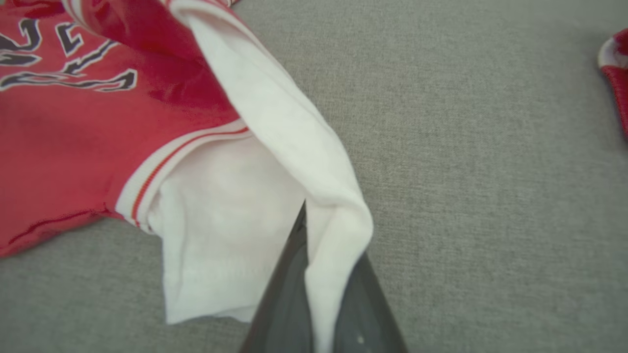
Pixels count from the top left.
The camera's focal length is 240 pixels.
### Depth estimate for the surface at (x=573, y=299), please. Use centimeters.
approximately 9 centimetres

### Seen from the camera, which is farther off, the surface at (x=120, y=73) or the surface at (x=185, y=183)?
the surface at (x=120, y=73)

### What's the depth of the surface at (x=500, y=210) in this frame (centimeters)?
approximately 11 centimetres

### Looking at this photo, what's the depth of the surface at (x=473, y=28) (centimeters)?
approximately 17 centimetres

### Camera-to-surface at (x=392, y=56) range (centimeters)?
approximately 16 centimetres

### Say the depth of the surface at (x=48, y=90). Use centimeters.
approximately 12 centimetres

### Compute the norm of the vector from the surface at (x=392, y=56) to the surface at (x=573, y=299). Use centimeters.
approximately 15 centimetres

